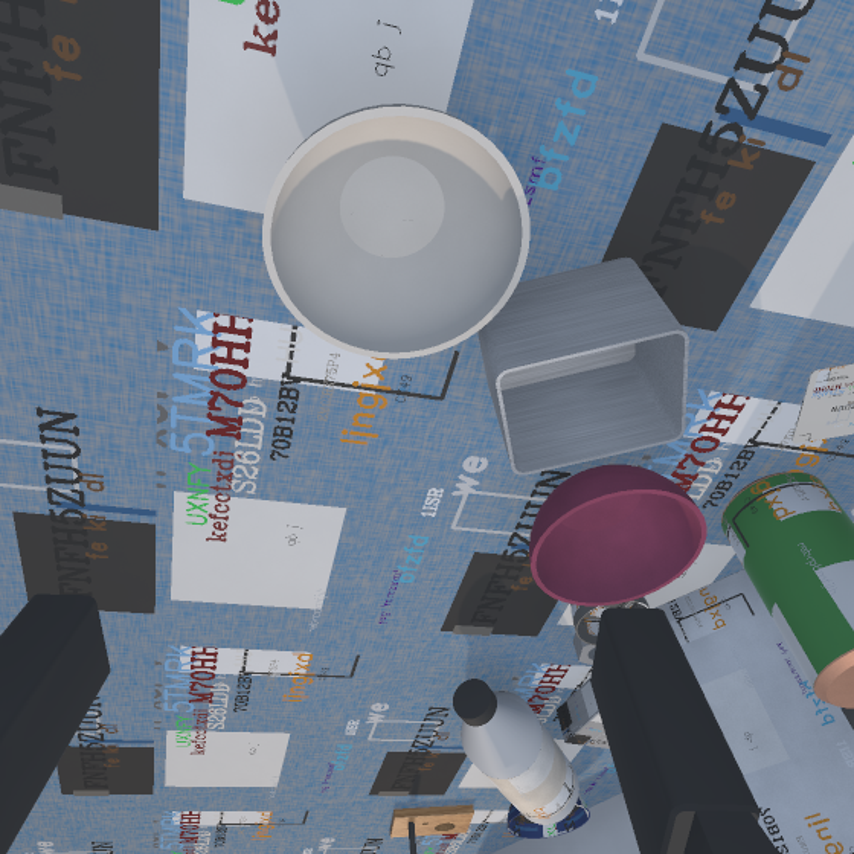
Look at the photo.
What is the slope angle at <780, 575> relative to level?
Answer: 90 deg
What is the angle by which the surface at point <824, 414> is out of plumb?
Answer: 90 deg
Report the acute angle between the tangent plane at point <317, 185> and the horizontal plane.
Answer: 45 deg
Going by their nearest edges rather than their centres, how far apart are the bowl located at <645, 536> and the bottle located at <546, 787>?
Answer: 126 millimeters
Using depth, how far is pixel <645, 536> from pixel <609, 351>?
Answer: 136 millimeters
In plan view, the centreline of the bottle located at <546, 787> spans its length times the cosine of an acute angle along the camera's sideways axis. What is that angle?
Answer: 66 deg
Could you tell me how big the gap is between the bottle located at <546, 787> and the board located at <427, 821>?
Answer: 95 millimeters
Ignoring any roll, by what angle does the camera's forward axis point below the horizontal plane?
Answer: 50 deg
